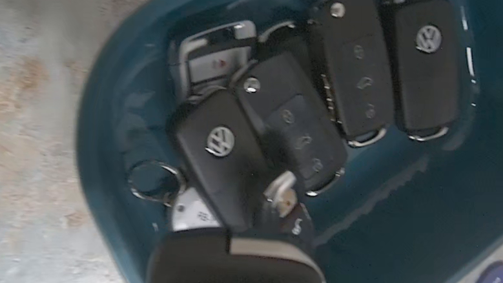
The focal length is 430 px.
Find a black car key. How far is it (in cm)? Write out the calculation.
Pixel: (345, 24)
Endpoints: (320, 74), (387, 58)
Size in the image = √((387 − 320)² + (74 − 58)²) = 69 px
Physical size ≈ 3.3 cm
Depth = focal length × physical size ÷ size in the image = 430 × 3.3 ÷ 69 = 20.6 cm
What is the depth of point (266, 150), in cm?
18.9
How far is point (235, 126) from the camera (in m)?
0.181
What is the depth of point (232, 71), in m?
0.193
